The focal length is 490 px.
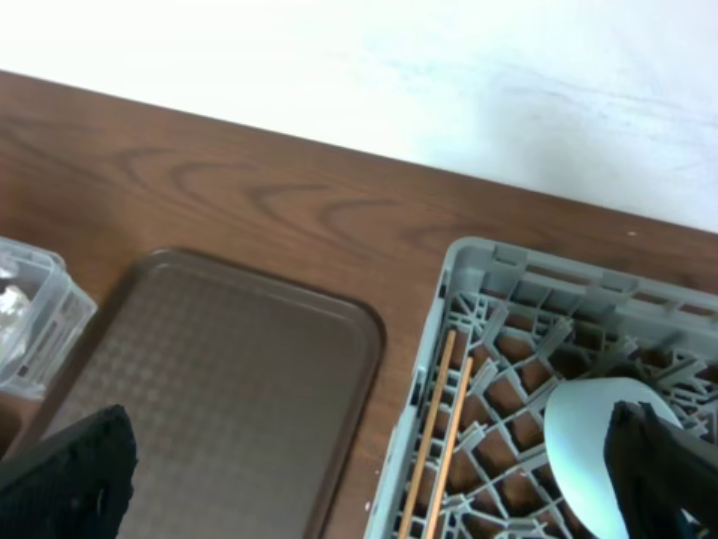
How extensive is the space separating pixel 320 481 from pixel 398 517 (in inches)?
2.99

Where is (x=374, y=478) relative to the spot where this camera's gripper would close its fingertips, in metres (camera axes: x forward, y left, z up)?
(0.345, -0.014, -0.155)

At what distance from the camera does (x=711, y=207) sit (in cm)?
52.2

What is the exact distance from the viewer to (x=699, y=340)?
0.446 m

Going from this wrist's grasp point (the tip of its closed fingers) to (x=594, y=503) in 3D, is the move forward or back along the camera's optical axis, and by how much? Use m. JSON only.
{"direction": "forward", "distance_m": 0.225}

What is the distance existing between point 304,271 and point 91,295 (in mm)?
239

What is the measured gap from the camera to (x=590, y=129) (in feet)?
1.607

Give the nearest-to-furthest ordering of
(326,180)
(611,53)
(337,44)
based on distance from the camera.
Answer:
(611,53) < (337,44) < (326,180)

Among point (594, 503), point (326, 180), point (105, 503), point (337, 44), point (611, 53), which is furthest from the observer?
point (326, 180)

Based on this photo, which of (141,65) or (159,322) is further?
(141,65)

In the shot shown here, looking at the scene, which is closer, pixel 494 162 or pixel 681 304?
pixel 681 304

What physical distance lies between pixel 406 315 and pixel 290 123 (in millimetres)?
297

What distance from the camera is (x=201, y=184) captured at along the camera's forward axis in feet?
2.016

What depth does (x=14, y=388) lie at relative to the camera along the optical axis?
44.4 cm

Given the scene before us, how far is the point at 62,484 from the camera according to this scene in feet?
0.244

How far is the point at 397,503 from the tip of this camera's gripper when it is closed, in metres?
0.337

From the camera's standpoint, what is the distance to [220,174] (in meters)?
0.622

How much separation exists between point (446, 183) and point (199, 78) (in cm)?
34.0

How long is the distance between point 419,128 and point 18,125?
1.854 feet

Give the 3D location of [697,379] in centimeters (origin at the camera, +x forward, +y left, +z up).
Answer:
(45.4, -31.9, -10.3)

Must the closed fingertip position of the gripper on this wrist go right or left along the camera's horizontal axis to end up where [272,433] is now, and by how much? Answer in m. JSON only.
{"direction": "left", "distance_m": 0.082}

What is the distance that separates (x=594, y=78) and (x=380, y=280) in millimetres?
286

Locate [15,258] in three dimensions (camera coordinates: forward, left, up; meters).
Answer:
(0.488, 0.348, 0.011)

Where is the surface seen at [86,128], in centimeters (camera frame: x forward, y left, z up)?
(67.1, 38.0, 19.7)

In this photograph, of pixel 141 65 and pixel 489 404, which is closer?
pixel 489 404

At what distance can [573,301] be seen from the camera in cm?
46.4

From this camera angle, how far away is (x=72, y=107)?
69.2 cm
